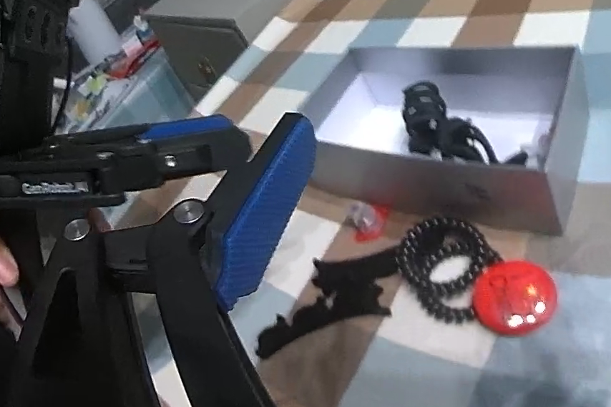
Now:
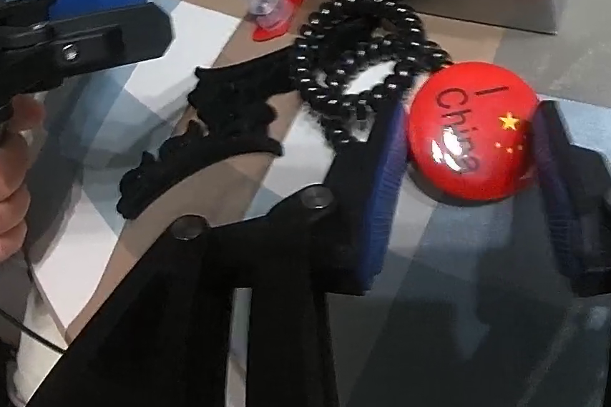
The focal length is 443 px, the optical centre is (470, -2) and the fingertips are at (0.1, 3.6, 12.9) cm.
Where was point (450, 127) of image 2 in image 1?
[499, 297]
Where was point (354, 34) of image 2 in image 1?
[435, 242]
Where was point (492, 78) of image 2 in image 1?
[524, 268]
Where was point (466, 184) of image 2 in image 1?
[512, 327]
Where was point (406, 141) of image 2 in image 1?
[473, 306]
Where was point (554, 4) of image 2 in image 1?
[561, 221]
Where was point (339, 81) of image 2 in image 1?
[427, 270]
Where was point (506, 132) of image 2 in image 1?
[533, 298]
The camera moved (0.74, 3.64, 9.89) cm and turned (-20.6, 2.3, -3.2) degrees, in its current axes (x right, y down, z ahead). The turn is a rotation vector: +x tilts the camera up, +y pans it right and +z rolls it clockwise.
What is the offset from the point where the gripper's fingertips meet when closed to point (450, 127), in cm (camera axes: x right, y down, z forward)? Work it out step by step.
In image 1: (499, 297)
Lens distortion: too large to triangulate
Depth: about 12.0 cm
Right of the camera = (x - centre x) * depth / focal length = (450 - 470) * 12.0 / 443 = -0.5 cm
Down from the camera = (y - centre y) * depth / focal length = (127 - (-2)) * 12.0 / 443 = 3.5 cm
Offset = (right, down, depth) - fingertips = (-0.5, 3.5, 12.0) - (0.1, 3.6, 12.9) = (-0.6, -0.1, -0.9) cm
Between the fingers? yes
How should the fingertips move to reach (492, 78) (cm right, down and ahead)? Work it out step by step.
In image 1: (524, 268)
Lens distortion: too large to triangulate
Depth: about 12.8 cm
Right of the camera = (x - centre x) * depth / focal length = (492 - 470) * 12.8 / 443 = 0.6 cm
Down from the camera = (y - centre y) * depth / focal length = (78 - (-2)) * 12.8 / 443 = 2.3 cm
Offset = (right, down, depth) - fingertips = (0.6, 2.3, 12.8) - (0.1, 3.6, 12.9) = (0.5, -1.3, -0.1) cm
Between the fingers? maybe
